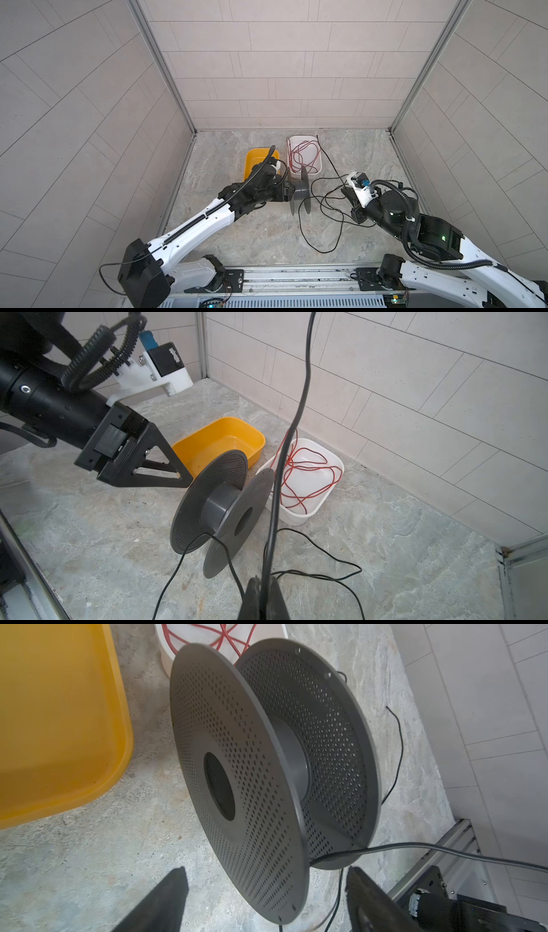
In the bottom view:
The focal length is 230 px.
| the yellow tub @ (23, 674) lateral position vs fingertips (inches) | left: 9 |
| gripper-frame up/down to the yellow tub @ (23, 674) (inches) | up: 2 |
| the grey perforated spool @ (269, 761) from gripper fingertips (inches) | 2 |
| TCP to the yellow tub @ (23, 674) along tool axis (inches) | 6 |
